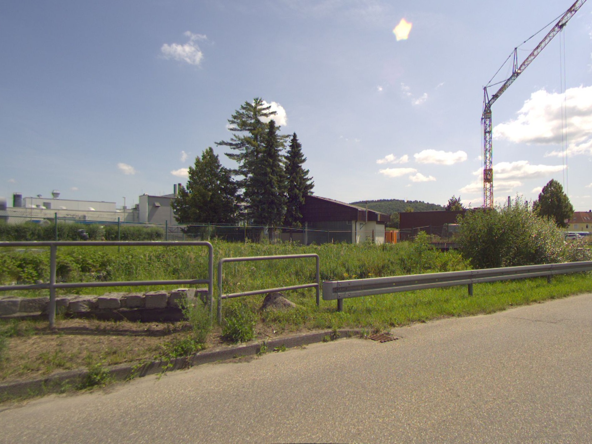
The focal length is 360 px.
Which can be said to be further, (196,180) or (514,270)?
(196,180)

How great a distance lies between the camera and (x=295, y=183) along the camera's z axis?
4475 centimetres

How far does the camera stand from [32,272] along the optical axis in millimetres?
12985

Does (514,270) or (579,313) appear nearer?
(579,313)

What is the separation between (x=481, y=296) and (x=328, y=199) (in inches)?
1379

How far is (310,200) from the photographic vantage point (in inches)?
1735

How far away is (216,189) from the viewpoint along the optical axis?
151ft

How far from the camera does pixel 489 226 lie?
446 inches

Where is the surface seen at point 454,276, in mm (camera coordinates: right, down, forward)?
(3646, 1211, 8197)

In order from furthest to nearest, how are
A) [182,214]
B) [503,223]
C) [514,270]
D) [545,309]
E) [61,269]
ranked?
[182,214], [61,269], [503,223], [514,270], [545,309]

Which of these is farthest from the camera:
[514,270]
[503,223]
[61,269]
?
[61,269]

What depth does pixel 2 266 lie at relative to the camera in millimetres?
12569

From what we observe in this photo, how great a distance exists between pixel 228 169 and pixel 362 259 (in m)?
29.7

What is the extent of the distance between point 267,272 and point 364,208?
1007 inches

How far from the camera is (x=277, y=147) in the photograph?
139 ft

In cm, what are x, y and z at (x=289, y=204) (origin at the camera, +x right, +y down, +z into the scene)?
(-73, -200, 4314)

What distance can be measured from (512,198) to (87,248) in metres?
17.2

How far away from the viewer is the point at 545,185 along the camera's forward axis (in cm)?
6572

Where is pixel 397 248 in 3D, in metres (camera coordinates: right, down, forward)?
(8.09, 2.03, 28.58)

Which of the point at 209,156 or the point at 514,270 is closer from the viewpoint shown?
the point at 514,270

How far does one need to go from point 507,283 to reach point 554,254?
12.6 ft

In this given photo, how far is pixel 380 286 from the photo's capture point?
6960 millimetres

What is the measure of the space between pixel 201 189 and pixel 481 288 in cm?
3940
